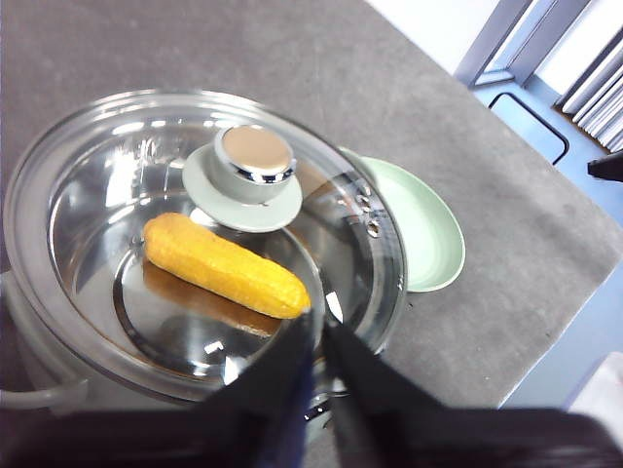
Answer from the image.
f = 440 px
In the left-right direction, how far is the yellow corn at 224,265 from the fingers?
left by 66 mm
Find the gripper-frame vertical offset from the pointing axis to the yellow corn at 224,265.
down by 56 mm
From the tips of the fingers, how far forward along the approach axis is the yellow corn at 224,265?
166 mm
